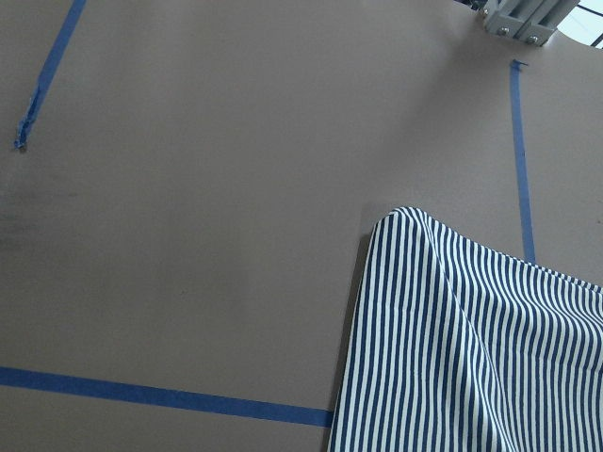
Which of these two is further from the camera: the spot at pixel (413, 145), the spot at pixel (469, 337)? spot at pixel (413, 145)
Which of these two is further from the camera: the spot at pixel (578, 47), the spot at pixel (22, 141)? spot at pixel (578, 47)
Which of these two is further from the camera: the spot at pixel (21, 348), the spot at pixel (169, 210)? spot at pixel (169, 210)
